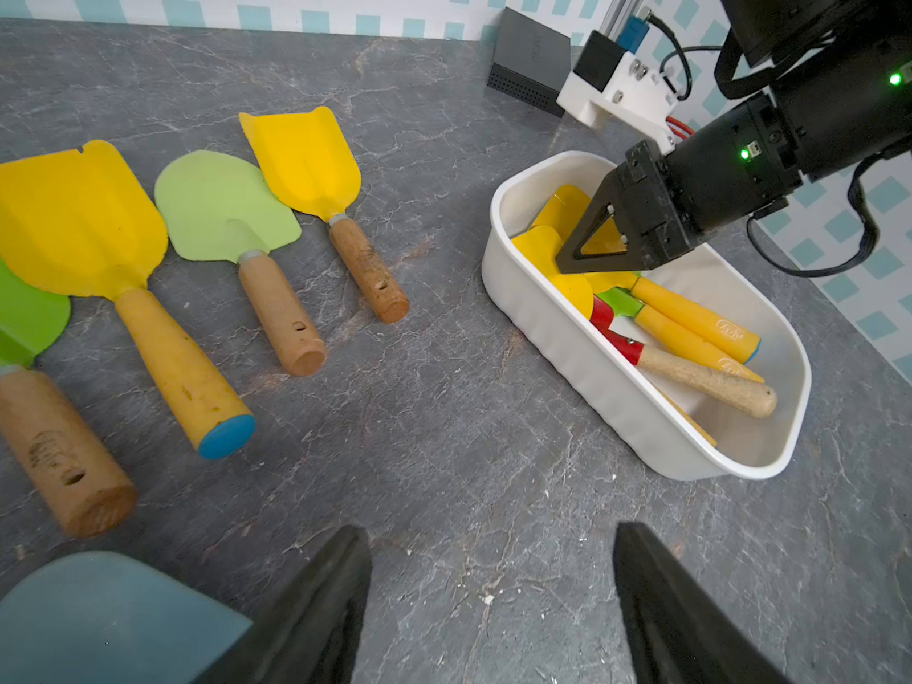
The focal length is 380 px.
How far must I push the gripper forward so the fingertips line up with the yellow shovel seen at (300,146)?
1. 12.5 cm 2. 25.5 cm
2

What planar move lines the claw up with the yellow shovel seen at (300,146), no forward motion?
1. 14.0 cm to the left / 7.3 cm down 2. 14.0 cm to the right / 7.3 cm up 3. 14.0 cm to the left / 7.3 cm up 4. 14.0 cm to the right / 7.3 cm down
3

How far is it, along the gripper's heading, from the fingertips to the shallow white plastic storage box seen at (752,452)?
1. 9.2 cm 2. 4.4 cm 3. 6.3 cm 4. 13.2 cm
4

For the next grasp on the shallow white plastic storage box seen at (752,452), shift left or shift right?
1. right 2. left
1

